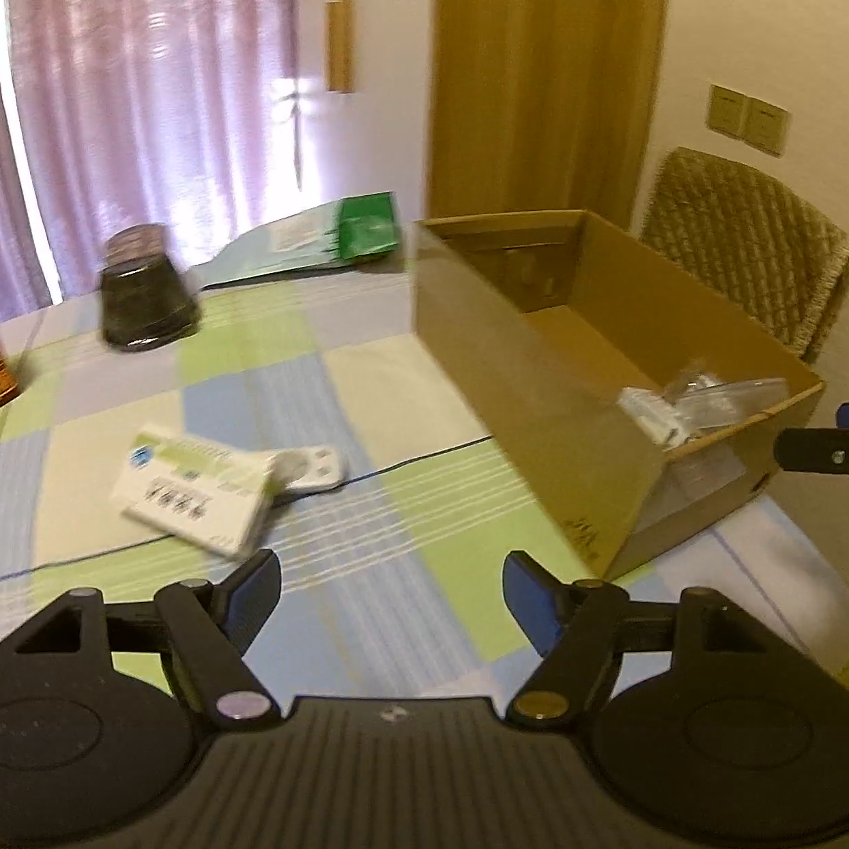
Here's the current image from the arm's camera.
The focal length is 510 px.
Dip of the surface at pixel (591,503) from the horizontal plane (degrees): 88
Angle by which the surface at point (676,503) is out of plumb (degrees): 1
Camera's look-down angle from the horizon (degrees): 43
